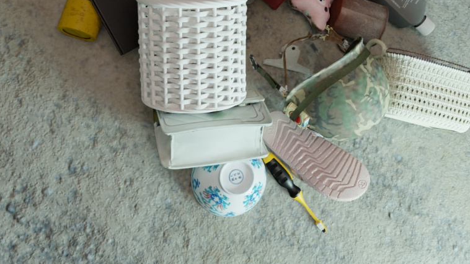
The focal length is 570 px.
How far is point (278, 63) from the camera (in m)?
1.14
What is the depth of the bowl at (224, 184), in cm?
104.6
